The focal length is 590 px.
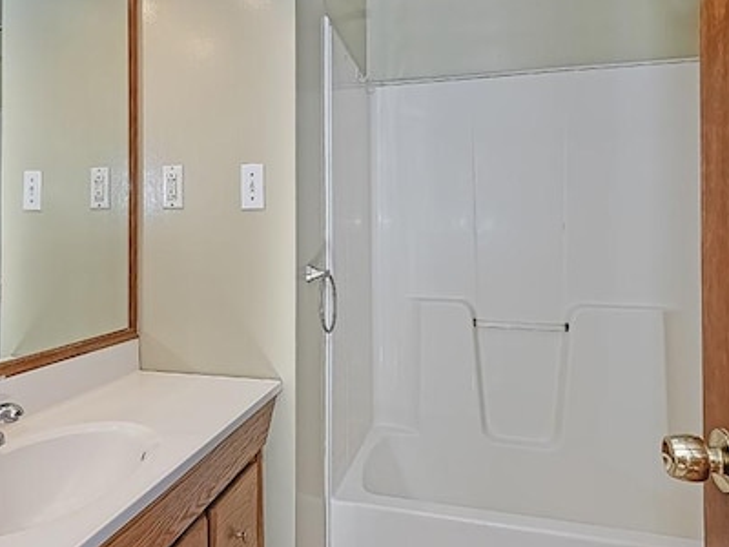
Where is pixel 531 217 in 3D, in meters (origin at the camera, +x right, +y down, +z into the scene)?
(0.69, -0.24, 2.58)

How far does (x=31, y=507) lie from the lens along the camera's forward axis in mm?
1021

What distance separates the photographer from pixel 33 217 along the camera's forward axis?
4.46 ft

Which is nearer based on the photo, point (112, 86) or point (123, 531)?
point (123, 531)

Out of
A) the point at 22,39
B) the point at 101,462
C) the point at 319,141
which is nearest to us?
the point at 101,462

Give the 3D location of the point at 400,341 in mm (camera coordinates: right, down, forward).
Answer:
(150, 309, 2698)

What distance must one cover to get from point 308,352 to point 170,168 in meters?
0.63

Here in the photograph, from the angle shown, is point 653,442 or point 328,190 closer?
point 328,190

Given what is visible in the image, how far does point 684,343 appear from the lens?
245cm

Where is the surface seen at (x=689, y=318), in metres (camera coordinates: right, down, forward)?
(1.25, 0.17, 2.44)

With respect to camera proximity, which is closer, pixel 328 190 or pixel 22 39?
pixel 22 39

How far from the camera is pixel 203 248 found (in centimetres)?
154

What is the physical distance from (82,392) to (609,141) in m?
2.18

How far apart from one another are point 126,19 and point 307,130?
0.58 meters

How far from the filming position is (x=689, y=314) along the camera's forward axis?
2.44m

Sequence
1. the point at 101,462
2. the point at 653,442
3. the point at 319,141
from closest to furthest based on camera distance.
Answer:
the point at 101,462 → the point at 319,141 → the point at 653,442

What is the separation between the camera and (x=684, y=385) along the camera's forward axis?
2440 millimetres

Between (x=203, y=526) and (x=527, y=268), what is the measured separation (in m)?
1.87

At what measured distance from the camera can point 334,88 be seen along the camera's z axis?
1918 mm

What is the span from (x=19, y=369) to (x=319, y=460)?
894 mm

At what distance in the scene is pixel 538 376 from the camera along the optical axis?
2581 mm

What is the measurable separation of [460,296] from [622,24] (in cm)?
126

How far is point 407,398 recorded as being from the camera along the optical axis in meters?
2.66
